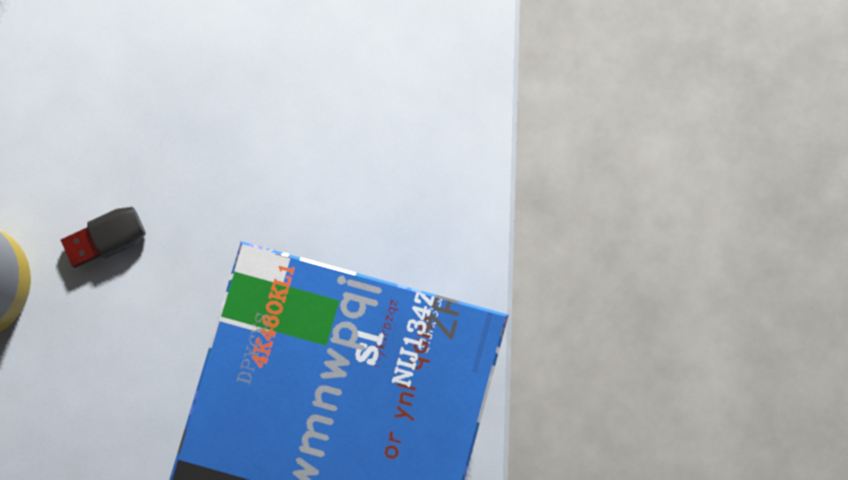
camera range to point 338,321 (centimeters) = 32
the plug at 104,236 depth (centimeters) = 50
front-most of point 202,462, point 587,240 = point 202,462
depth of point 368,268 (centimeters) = 50
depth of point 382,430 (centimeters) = 31
